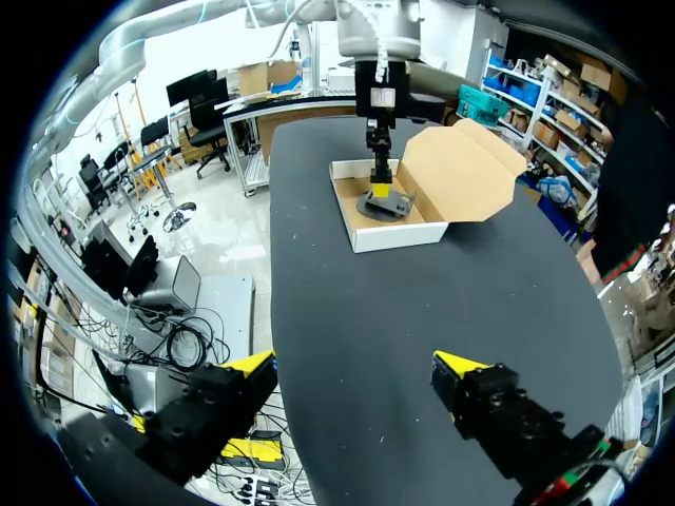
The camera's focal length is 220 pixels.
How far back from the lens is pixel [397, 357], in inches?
9.2 inches

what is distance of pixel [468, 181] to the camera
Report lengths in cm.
30.4 centimetres

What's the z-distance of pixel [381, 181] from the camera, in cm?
26.8 centimetres

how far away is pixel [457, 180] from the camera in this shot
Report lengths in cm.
31.7 centimetres

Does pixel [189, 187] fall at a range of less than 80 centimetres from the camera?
Nope

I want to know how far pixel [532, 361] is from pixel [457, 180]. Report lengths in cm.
31.0 centimetres

